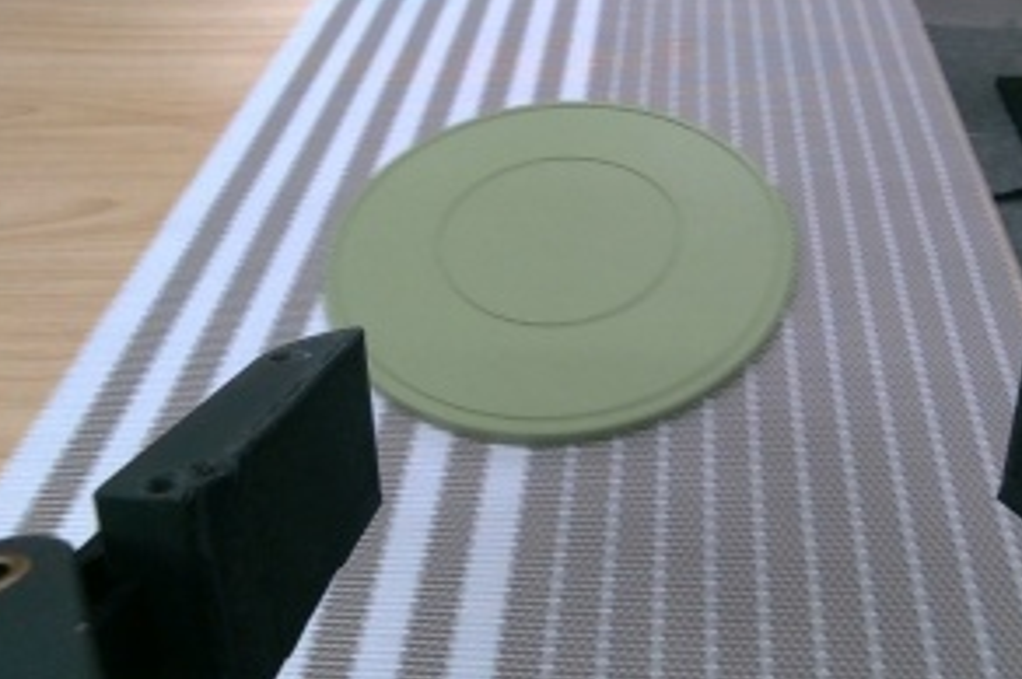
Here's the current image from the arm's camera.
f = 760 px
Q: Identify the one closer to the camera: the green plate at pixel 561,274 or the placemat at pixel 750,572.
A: placemat
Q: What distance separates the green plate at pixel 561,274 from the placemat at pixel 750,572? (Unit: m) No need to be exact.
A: 0.11
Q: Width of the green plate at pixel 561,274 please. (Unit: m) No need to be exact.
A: 0.15
